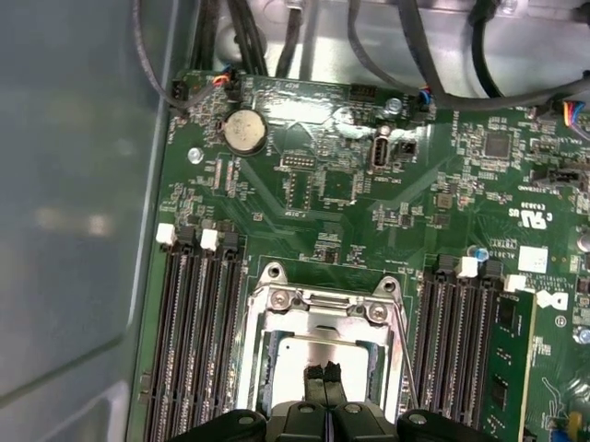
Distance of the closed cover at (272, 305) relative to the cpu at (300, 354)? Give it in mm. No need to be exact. The Euclidean distance from the cpu at (300, 354) to the closed cover at (272, 305) measures 26 millimeters.
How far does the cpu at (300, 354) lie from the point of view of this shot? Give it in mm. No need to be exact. The camera sees the cpu at (300, 354) at a depth of 167 millimeters.
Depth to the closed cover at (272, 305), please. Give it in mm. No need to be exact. The z-distance from the camera to the closed cover at (272, 305) is 171 millimeters.
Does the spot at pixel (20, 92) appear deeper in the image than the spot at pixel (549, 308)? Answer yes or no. No
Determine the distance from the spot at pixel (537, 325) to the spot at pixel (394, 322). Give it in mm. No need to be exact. The distance separating the spot at pixel (537, 325) and the spot at pixel (394, 322) is roughly 69 millimeters.
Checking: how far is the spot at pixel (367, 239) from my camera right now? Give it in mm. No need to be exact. The spot at pixel (367, 239) has a depth from the camera of 177 millimeters.
